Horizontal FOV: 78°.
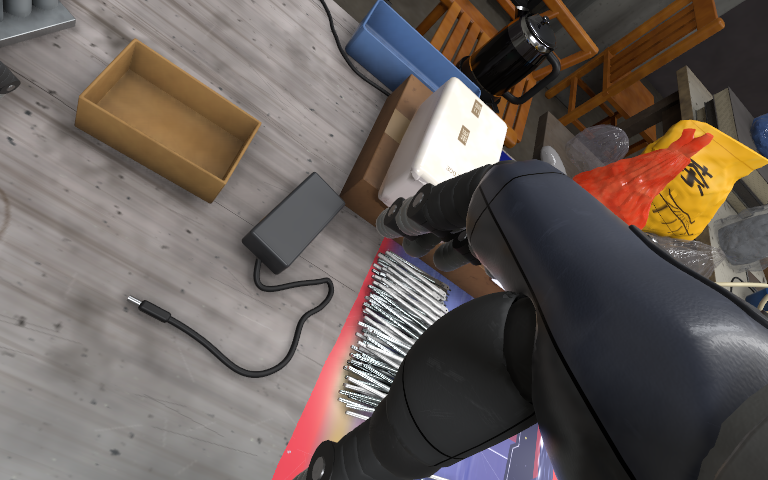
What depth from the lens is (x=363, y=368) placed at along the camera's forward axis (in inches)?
19.31

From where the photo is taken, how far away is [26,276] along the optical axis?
357mm

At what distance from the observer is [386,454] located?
0.387 feet

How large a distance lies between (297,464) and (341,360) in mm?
103

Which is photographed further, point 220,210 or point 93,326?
point 220,210

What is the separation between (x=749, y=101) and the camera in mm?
3608

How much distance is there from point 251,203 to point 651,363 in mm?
455

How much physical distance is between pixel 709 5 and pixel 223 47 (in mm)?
2124

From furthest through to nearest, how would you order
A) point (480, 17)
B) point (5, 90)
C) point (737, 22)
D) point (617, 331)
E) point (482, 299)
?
point (737, 22)
point (480, 17)
point (5, 90)
point (482, 299)
point (617, 331)

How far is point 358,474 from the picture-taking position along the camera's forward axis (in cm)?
12.7

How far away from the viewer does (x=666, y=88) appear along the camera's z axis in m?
3.714

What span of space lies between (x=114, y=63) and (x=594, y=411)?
46.1cm

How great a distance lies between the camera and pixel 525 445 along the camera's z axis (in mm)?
587

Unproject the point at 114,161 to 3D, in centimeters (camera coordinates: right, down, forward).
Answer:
(-23.9, -7.0, 42.4)

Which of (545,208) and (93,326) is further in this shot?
(93,326)

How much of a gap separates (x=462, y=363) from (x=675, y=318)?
0.040 meters

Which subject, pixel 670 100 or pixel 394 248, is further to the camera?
pixel 670 100

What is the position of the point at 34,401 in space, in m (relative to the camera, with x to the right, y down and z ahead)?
(-0.245, 0.113, 0.334)

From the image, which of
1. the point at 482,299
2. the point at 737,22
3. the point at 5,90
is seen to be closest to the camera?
the point at 482,299

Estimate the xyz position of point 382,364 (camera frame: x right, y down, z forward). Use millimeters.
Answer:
(-2, 128, 492)

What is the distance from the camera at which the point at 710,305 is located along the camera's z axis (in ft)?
0.249

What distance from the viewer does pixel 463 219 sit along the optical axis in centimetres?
16.0

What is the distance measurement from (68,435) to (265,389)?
0.487 feet
